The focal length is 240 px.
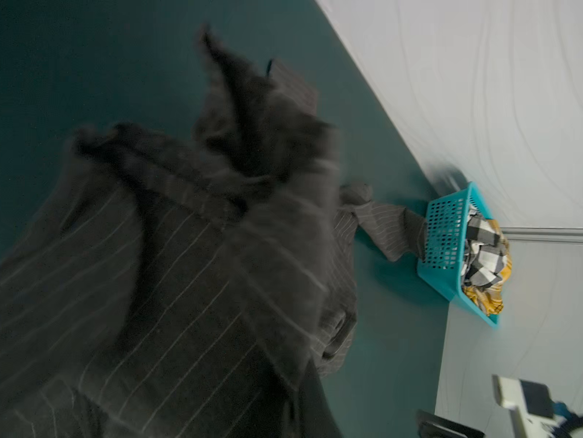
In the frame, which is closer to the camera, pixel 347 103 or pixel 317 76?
pixel 317 76

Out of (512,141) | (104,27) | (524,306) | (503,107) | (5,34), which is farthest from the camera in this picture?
(524,306)

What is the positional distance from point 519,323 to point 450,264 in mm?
332

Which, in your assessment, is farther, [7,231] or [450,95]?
[450,95]

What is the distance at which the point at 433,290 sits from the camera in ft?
2.25

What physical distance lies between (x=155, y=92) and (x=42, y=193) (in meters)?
0.13

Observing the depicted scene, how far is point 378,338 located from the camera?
50.5 cm

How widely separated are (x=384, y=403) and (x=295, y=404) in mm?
583

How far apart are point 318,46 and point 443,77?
0.24 m

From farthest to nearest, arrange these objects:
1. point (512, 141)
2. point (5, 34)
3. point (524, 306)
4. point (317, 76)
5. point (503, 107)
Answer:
point (524, 306)
point (512, 141)
point (503, 107)
point (317, 76)
point (5, 34)

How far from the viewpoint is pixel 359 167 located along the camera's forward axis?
18.47 inches

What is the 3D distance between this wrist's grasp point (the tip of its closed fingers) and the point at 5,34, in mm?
297

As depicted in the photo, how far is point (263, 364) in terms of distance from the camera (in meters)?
0.10

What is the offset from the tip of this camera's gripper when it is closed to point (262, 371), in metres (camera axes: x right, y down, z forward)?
(-0.010, 0.008, 0.005)

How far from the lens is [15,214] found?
18.7 cm

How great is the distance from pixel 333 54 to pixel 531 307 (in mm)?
788

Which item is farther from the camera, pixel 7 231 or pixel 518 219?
pixel 518 219

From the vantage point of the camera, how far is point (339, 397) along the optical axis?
0.42m

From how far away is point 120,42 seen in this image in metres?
0.23

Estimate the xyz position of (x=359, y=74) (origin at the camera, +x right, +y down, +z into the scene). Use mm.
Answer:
(133, -265, 476)

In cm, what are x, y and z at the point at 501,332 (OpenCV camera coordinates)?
(57.7, 29.1, 67.9)

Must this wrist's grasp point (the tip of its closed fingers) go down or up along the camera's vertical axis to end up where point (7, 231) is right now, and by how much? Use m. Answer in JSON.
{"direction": "up", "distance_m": 0.041}

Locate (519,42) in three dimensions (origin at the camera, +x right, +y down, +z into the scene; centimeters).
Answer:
(33.9, -24.5, 36.0)

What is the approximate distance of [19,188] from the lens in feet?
0.62

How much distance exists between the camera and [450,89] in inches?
17.98

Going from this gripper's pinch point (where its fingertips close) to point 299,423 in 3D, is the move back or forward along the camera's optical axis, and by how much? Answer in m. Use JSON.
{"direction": "back", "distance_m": 0.033}

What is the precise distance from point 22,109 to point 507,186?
855 mm
